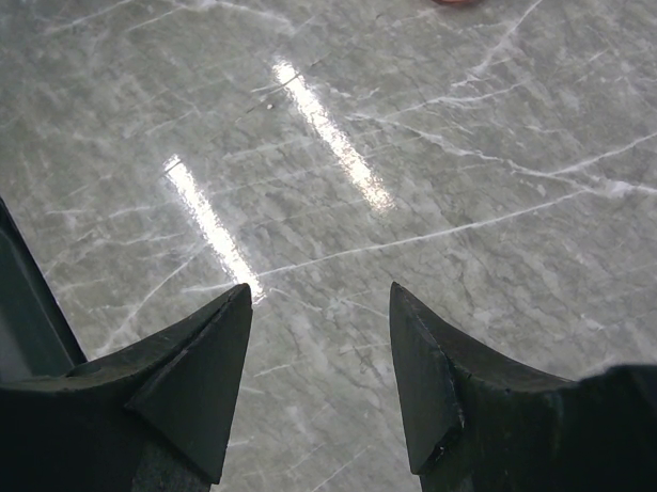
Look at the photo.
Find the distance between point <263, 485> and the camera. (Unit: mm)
326 mm or so.
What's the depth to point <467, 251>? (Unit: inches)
Around 12.7 in.
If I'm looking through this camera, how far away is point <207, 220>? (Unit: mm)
Its depth is about 358 mm.
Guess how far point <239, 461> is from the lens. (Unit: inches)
13.0 in, roughly.
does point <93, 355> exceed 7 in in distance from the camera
yes
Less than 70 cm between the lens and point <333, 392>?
yes
